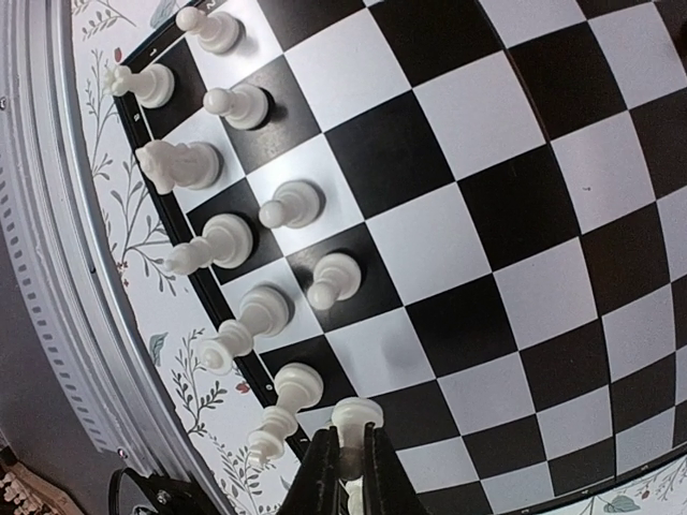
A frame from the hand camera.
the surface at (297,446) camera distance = 15.3 centimetres
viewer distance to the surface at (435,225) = 11.2 centimetres
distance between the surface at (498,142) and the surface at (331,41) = 6.2 centimetres
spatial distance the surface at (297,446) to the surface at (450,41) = 17.3 centimetres
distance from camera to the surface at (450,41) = 9.6 centimetres
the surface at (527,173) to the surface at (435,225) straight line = 3.4 centimetres
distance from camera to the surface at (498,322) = 11.5 centimetres
